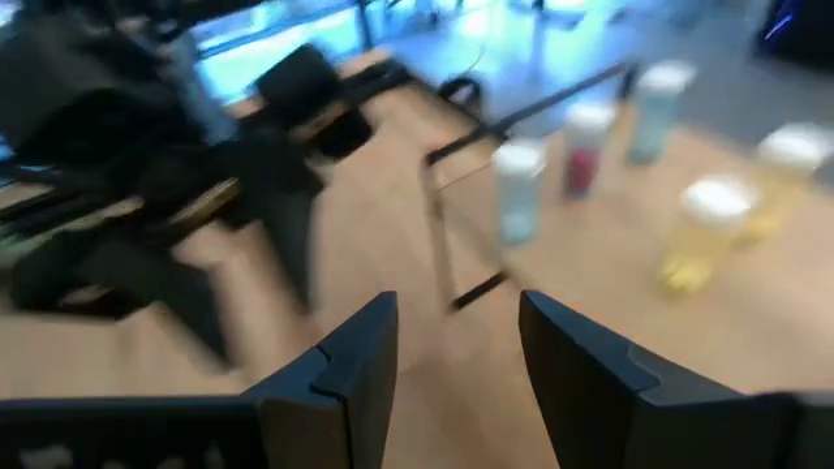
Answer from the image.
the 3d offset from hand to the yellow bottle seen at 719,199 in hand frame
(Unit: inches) 4.8 in to the right / 0.2 in up / 3.5 in forward
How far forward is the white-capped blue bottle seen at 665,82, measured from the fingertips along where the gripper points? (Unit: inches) 7.4 in
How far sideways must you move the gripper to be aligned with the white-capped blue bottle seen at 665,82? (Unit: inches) 5.5 in to the right
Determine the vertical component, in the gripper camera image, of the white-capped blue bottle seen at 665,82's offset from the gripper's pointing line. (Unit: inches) 2.1 in up
